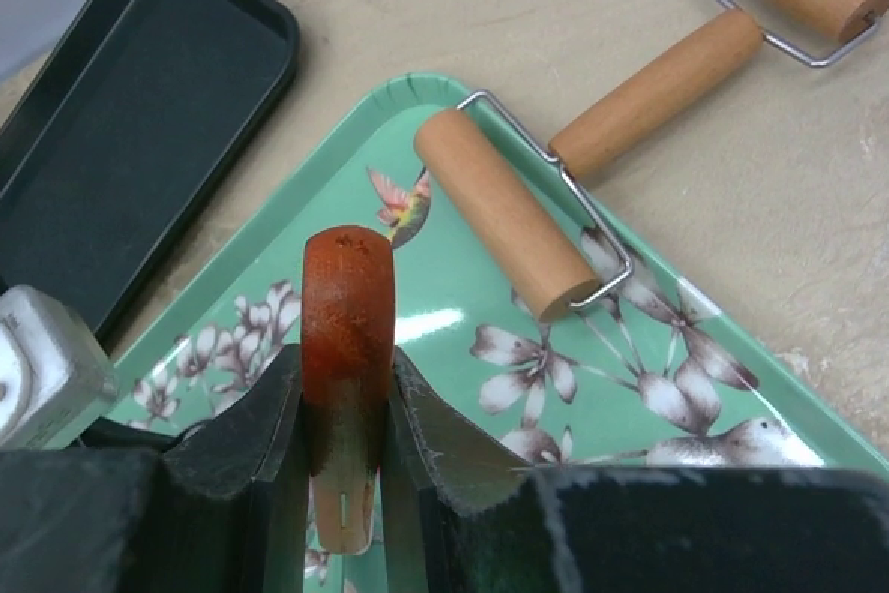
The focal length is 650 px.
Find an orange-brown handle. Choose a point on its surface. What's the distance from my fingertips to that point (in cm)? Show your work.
Where the fingertips would meet: at (347, 367), depth: about 14.8 cm
Orange-brown handle: at (712, 51), depth: about 26.2 cm
Forward = object depth - fingertip depth = 26.2 - 14.8 = 11.4 cm
Right of the fingertips: about 14.6 cm
Down from the fingertips: about -10.7 cm
Straight-line distance = sqrt(forward^2 + right^2 + down^2) = sqrt(11.4^2 + 14.6^2 + (-10.7)^2) = 21.4 cm
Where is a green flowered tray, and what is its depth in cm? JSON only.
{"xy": [641, 385], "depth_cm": 26.2}
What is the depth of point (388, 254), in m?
0.113
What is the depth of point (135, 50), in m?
0.511
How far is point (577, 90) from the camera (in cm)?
31.3
